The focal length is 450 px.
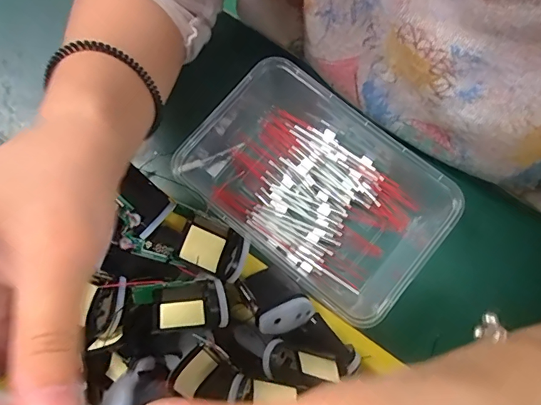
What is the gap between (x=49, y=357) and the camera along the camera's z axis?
12.7 cm

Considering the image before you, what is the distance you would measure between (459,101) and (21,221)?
0.22m

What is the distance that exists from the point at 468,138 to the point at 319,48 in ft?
0.36

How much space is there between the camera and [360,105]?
326 mm

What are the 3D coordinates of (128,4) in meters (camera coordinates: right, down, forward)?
(-0.082, -0.115, 0.266)

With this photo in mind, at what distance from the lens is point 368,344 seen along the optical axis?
0.927 ft

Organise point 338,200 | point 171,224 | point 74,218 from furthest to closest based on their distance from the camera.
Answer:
point 338,200 > point 171,224 > point 74,218

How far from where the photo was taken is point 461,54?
23.3 cm

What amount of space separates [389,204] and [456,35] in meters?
0.13

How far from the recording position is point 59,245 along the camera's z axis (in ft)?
0.44

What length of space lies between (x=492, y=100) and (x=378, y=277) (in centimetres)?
14.3

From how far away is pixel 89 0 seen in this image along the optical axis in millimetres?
264

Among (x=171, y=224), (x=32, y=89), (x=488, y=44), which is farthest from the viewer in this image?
(x=32, y=89)

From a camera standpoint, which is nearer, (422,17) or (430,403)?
(430,403)

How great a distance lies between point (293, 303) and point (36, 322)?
16.6 cm

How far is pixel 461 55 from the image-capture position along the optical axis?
233mm

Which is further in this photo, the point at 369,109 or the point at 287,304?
the point at 369,109

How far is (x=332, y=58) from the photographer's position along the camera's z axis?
0.29 meters

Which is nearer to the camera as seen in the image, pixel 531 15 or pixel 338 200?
pixel 531 15

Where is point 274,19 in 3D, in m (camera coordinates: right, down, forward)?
(0.003, -0.135, 0.335)

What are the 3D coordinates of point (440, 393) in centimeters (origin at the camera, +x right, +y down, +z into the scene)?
(5.8, 6.5, 15.2)

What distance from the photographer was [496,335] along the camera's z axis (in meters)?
0.23

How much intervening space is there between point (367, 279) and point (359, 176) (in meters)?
0.07
